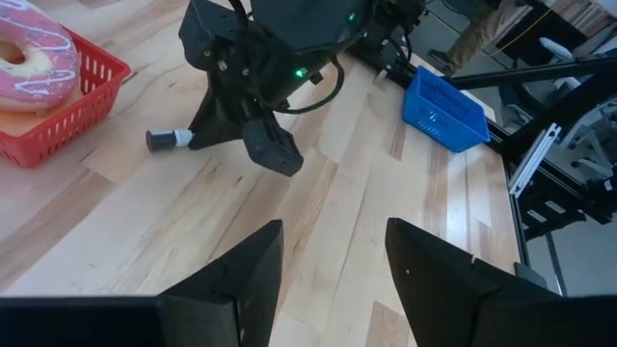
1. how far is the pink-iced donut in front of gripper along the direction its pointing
About 13.7cm
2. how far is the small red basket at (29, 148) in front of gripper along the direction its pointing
About 12.2cm
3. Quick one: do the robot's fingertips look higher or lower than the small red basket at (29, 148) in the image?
Lower
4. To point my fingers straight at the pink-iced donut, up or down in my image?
Up
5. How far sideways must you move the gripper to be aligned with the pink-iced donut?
Left: 20.7cm
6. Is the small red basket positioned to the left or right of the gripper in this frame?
Left
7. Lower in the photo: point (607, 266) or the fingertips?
Point (607, 266)
